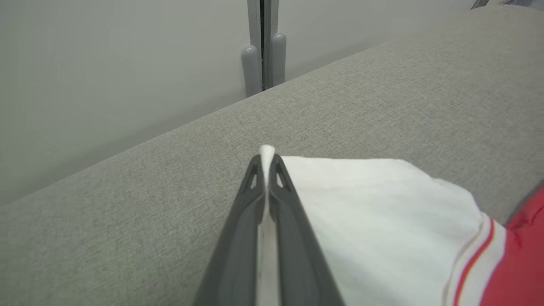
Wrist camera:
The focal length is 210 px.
In this picture, how far from the camera is point (358, 135)? Report lengths in mm. Reply in plain English. -> Somewhere near 169 millimetres.
Estimate the distance that separates the plain pale wall @ (106, 63) and the grey upright post @ (263, 51). Report lengths in mm. Reply in plain English. -> Somewhere around 320 millimetres.
depth of point (130, 290)
Report lengths in mm. Reply in plain English. -> Looks like 116 millimetres.
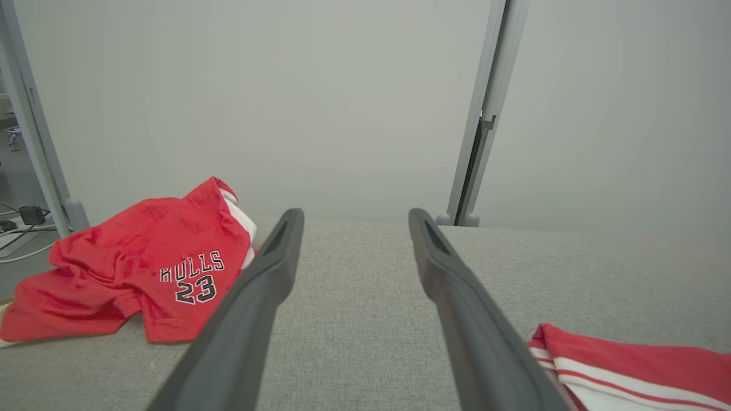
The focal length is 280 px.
In this picture, how far from the camera is point (230, 213)? Report lengths in mm. Reply in plain English. -> Somewhere near 329 millimetres.
Estimate the distance that separates point (84, 65) and the jersey @ (628, 366). Report lengths in mm. Reply in plain English. -> Somewhere around 1026 millimetres.
depth of the jersey @ (628, 366)
Report lengths in mm. Reply in plain English. -> Looks like 200 millimetres.
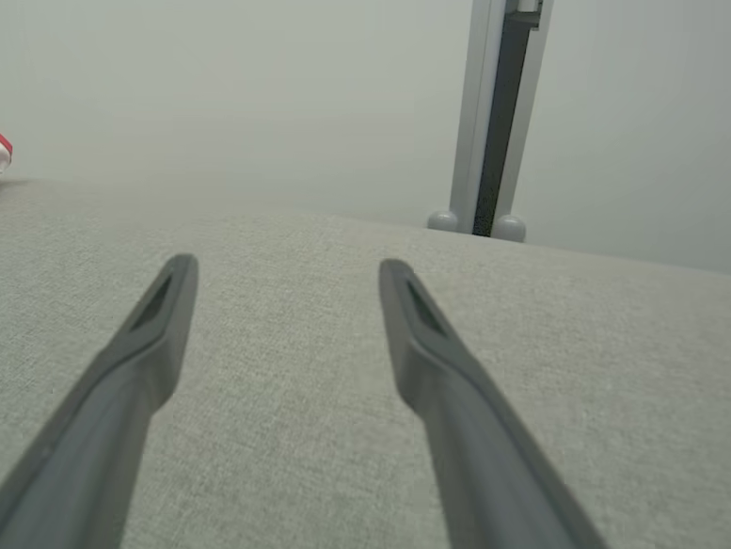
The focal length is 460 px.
In this picture, how far from the camera is the grey post @ (478, 72)? Report lengths in mm. Reply in plain English. -> Somewhere near 560 millimetres.
Estimate the distance that separates point (635, 443) and the grey post @ (478, 72). Report lengths in mm. Reply in plain English. -> Somewhere around 484 millimetres.
depth of point (641, 335)
Report lengths in mm. Reply in plain English. -> Looks like 242 millimetres.
